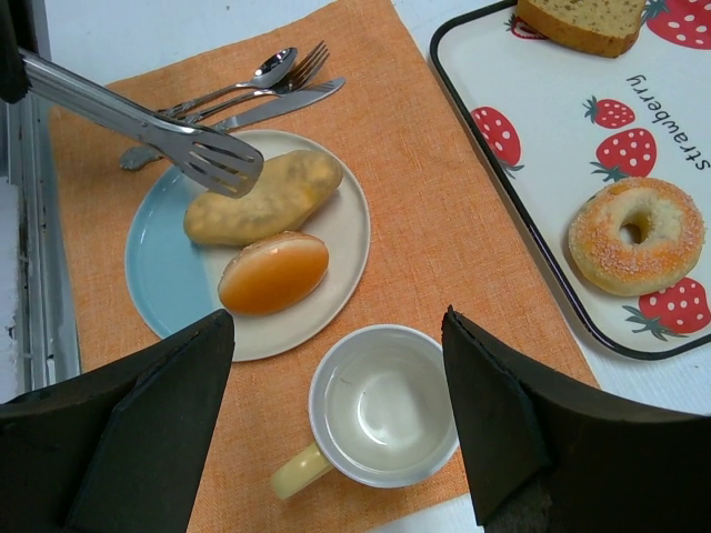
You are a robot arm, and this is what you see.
the roll fingertip range:
16.3 cm
